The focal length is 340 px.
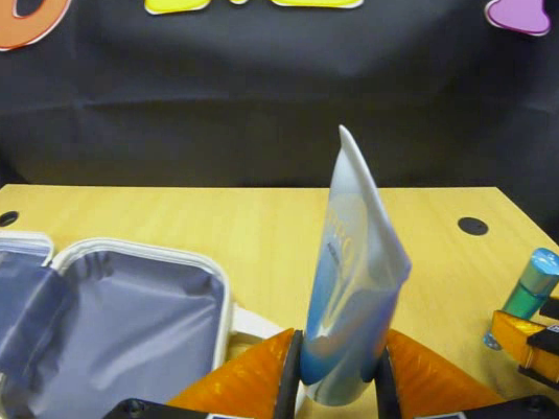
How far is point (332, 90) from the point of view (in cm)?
49.8

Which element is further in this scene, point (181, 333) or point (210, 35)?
point (210, 35)

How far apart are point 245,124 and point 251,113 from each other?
0.081ft

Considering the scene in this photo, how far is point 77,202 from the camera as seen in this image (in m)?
0.563

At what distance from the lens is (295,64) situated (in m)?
0.477

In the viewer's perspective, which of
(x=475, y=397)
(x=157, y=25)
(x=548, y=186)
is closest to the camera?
(x=475, y=397)

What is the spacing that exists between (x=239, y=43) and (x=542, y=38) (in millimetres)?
555

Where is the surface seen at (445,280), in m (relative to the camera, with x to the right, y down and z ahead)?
(0.210, 0.108, 0.384)

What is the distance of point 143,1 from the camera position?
0.420m

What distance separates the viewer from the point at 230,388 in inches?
3.73

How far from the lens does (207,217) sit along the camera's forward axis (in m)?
0.531

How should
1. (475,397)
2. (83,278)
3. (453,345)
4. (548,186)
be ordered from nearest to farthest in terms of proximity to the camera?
(475,397) → (453,345) → (83,278) → (548,186)

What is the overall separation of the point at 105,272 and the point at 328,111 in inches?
16.85

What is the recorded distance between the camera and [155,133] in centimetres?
55.1

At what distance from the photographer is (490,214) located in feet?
1.654

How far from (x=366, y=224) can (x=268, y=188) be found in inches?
20.52

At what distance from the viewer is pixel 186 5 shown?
42.7 cm

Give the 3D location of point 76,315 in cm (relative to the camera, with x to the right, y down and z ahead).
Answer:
(-24.0, 13.8, 31.8)

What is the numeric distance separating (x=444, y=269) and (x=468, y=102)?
1.108ft

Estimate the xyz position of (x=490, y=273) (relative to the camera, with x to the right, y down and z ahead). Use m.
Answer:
(0.283, 0.105, 0.384)

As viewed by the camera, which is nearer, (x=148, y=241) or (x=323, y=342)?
(x=323, y=342)

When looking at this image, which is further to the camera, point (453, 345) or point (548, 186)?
point (548, 186)

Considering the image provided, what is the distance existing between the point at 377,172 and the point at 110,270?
47.0cm
